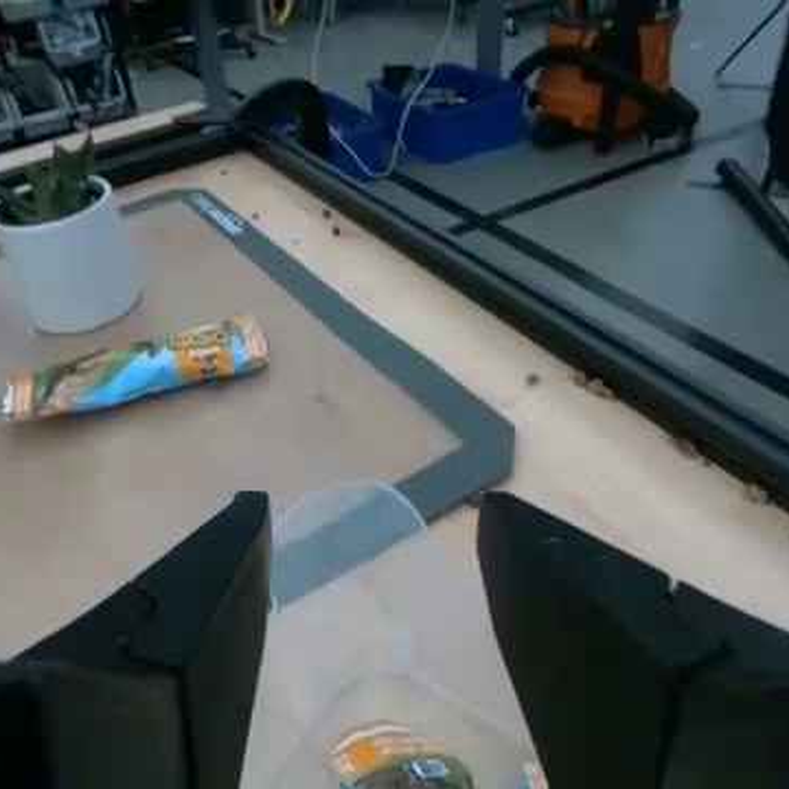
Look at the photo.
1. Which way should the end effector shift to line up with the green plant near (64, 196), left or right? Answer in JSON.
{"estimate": "left"}
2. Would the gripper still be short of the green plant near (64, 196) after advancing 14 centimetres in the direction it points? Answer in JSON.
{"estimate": true}
